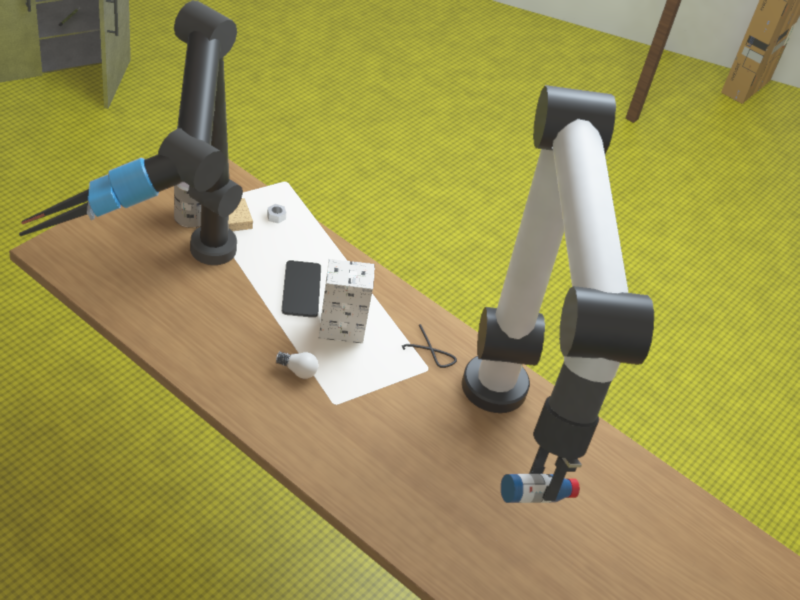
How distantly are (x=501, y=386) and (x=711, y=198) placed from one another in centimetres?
206.4

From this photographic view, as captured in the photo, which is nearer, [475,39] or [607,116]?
[607,116]

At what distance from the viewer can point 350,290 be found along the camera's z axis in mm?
2150

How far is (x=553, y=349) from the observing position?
332.8 cm

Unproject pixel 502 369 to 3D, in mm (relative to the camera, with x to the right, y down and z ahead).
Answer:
(192, 130, 2128)

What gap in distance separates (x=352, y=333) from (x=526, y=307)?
39.0cm

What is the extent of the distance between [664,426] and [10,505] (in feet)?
5.721

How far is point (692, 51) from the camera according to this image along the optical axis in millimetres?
4572

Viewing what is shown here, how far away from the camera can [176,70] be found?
4019 millimetres

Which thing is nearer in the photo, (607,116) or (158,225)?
(607,116)

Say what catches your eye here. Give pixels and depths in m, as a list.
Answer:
- phone [301,289]: 2.325 m
- box [346,301]: 2.172 m

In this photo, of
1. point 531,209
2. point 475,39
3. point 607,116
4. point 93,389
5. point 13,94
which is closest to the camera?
point 607,116

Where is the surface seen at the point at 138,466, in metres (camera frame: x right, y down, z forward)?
(-0.654, 0.417, 2.835)

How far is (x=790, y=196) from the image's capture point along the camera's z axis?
4.024 m

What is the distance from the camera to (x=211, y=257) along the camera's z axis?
232.7cm

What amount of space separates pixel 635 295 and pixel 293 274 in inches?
37.32

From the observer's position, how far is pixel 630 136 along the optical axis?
13.579 feet

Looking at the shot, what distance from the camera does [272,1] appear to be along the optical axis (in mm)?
4426
